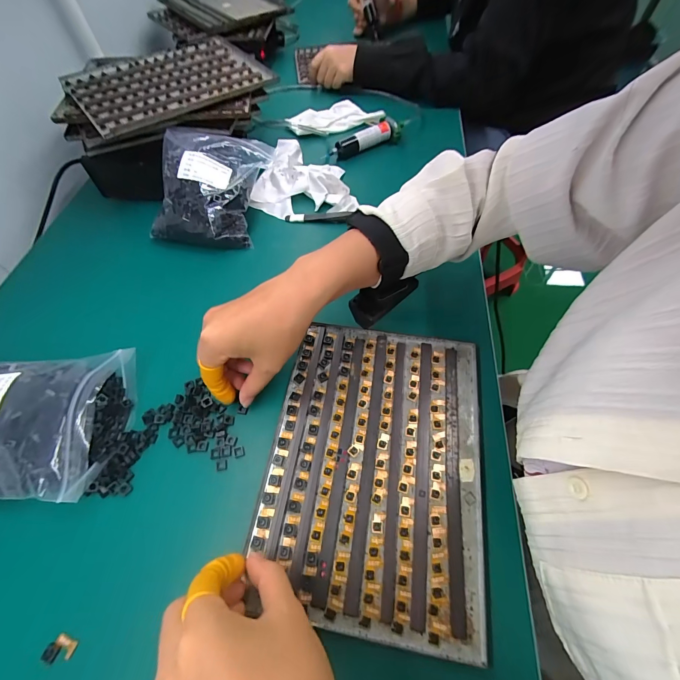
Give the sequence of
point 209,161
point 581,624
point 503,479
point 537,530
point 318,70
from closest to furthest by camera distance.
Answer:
point 581,624 → point 537,530 → point 503,479 → point 209,161 → point 318,70

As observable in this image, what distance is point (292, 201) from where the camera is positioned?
1.537 feet

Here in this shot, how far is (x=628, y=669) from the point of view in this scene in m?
0.16

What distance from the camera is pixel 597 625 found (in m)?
0.18

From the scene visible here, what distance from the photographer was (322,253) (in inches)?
10.66

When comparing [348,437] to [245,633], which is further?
[348,437]

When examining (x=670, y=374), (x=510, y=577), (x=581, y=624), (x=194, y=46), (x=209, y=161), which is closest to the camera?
(x=670, y=374)

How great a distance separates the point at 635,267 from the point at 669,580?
172 mm

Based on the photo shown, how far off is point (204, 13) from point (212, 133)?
0.46m

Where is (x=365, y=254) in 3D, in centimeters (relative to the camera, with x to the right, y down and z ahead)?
(2.1, -6.8, 26.7)

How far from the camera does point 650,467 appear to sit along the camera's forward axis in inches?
6.39

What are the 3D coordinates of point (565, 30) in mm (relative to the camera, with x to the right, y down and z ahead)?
(391, -537, 576)

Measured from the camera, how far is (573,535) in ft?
0.65

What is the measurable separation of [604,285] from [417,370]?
163 mm

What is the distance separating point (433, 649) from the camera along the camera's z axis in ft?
0.74

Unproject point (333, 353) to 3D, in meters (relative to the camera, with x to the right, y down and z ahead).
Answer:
(-0.006, 0.014, 0.344)

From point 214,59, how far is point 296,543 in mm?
654

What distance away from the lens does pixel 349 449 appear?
294 mm

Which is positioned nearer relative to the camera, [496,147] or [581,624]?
[581,624]

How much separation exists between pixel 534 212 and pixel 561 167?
3.7cm

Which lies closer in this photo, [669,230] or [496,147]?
[669,230]

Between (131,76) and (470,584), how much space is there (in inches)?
28.14

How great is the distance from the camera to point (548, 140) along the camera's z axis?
0.25 metres
